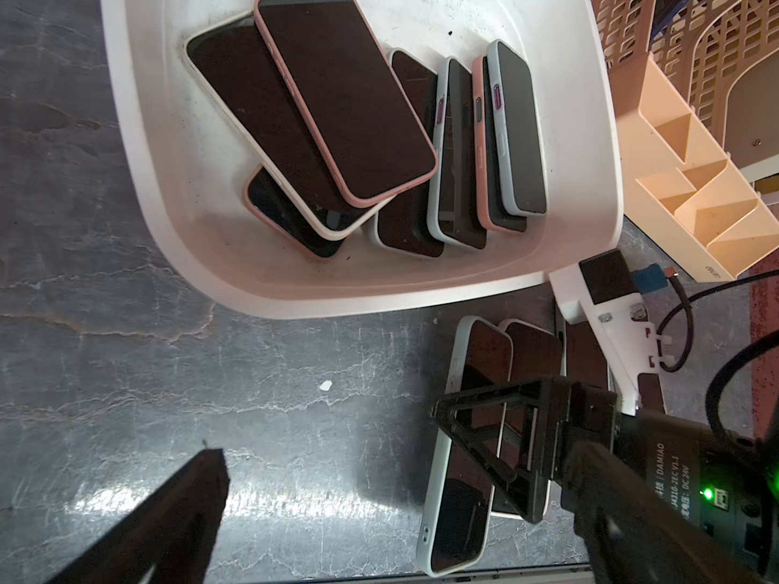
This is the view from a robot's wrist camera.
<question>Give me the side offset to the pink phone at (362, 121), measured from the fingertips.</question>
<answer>2.5 cm left</answer>
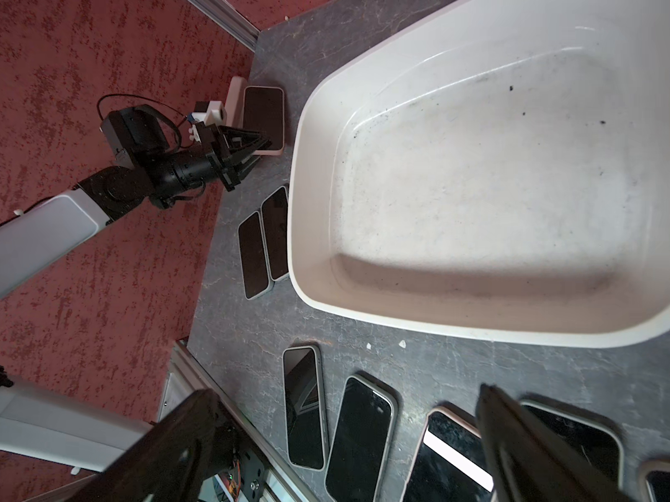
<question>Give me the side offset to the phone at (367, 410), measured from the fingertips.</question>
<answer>3.1 cm right</answer>
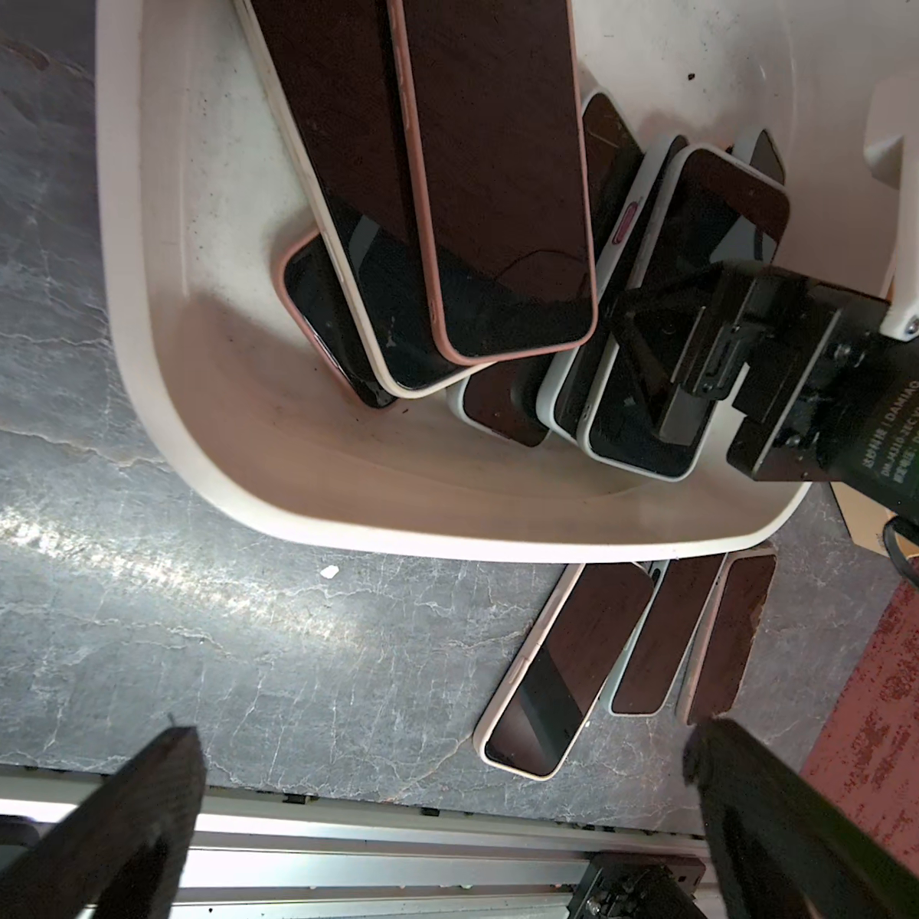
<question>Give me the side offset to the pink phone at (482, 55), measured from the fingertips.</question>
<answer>1.2 cm right</answer>
